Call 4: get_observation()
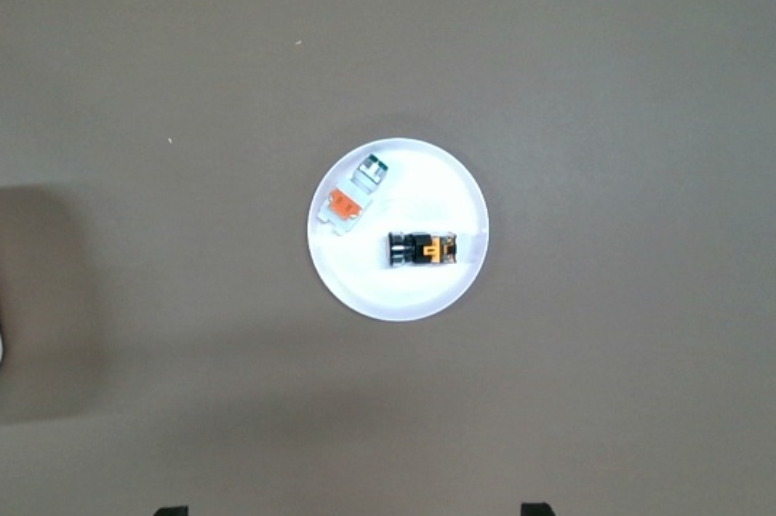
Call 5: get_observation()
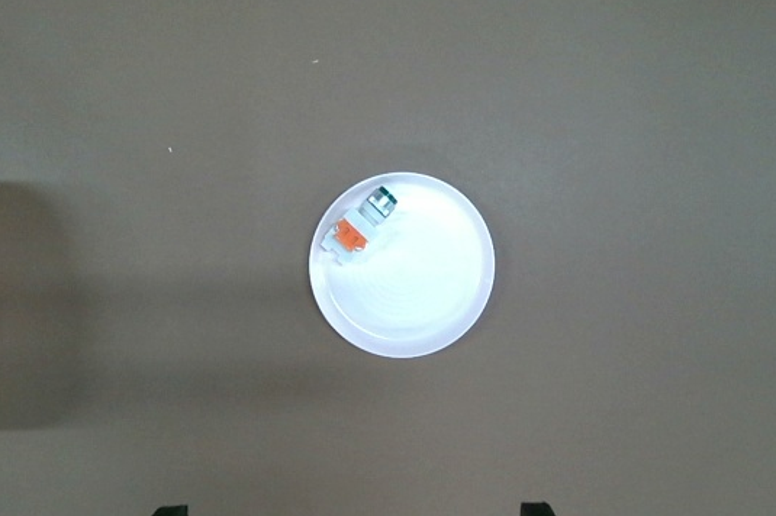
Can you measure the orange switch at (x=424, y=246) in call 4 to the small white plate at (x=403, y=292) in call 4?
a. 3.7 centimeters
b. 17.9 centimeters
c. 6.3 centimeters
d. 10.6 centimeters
c
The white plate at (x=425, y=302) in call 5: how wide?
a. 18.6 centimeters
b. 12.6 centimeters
a
